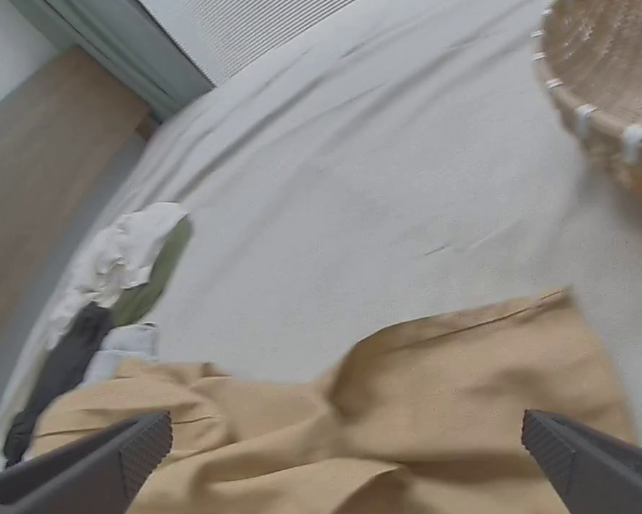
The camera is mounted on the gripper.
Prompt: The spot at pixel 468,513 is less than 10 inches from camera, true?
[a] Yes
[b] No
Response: a

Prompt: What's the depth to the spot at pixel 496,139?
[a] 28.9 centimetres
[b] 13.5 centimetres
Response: a

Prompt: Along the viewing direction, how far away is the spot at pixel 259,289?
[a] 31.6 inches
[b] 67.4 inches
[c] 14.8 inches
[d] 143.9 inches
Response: c

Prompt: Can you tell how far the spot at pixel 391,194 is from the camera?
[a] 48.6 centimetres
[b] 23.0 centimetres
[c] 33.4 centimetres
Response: c

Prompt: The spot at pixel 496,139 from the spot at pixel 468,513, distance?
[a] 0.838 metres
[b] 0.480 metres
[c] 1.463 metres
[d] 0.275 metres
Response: d

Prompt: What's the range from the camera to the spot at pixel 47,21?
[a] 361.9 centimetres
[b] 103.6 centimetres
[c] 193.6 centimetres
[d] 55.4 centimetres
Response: b

